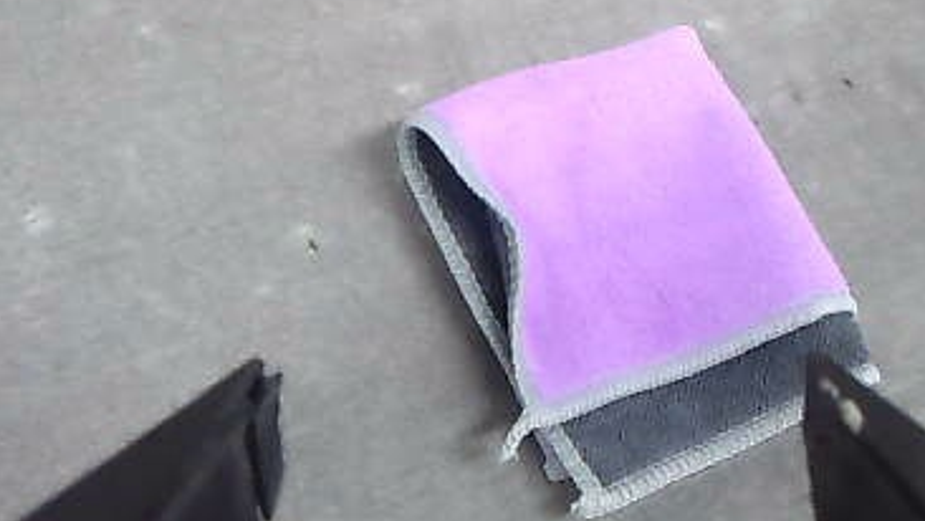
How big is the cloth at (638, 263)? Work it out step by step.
Actual span ≈ 13.5 cm
Edges: (565, 62), (711, 461)
Apparent span = √((711 - 565)² + (461 - 62)²) = 425 px
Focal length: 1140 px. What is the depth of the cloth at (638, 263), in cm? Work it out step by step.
Distance = focal length × actual span / apparent span = 1140 × 13.5 / 425 = 36.2 cm
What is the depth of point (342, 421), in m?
0.329
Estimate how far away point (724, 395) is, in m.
0.355
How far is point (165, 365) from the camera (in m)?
0.327
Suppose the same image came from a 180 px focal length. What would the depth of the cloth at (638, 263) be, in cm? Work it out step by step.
Distance = focal length × actual span / apparent span = 180 × 13.5 / 425 = 5.7 cm
